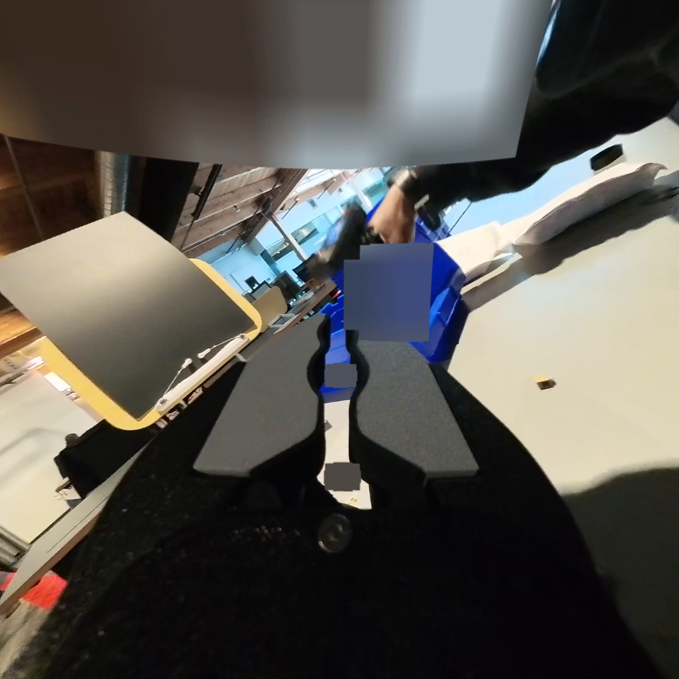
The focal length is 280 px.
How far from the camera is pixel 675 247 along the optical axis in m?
0.269

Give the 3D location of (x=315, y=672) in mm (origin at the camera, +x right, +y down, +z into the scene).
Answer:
(-3, 42, 36)

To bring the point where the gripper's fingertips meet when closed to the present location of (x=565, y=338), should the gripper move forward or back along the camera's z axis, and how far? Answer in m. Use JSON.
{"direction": "forward", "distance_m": 0.122}

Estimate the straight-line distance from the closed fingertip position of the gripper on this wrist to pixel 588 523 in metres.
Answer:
0.170

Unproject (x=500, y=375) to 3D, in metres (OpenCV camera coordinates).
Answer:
(0.157, 0.035, 0.277)

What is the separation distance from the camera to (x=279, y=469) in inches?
2.58

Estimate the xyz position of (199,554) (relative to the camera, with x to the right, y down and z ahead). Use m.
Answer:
(-0.023, 0.035, 0.046)

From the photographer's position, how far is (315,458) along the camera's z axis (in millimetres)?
74

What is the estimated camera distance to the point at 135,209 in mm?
3552

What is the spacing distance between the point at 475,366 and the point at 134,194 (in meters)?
4.267

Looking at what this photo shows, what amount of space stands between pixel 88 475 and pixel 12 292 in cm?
266.5

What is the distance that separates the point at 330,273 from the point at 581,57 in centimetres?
25.6

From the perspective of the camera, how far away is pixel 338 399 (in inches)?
17.98

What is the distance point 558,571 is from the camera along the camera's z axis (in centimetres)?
4.8

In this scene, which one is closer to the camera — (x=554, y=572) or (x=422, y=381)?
(x=554, y=572)

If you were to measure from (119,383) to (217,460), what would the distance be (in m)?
0.579

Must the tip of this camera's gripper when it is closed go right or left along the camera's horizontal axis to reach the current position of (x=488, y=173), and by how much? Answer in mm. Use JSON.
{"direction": "right", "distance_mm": 184}

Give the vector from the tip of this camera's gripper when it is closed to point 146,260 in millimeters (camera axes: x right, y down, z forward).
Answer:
(-419, -162, 477)

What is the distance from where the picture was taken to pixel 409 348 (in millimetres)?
102

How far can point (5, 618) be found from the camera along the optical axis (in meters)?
3.083

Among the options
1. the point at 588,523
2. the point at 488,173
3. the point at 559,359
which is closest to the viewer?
the point at 588,523

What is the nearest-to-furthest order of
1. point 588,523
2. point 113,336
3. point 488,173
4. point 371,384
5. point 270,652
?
point 270,652
point 371,384
point 588,523
point 488,173
point 113,336

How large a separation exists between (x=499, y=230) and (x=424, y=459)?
0.562 meters

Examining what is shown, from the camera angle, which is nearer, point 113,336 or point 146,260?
point 113,336

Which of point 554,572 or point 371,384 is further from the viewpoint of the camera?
point 371,384

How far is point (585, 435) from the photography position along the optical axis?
18.6 centimetres

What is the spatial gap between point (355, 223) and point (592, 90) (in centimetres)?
23.6
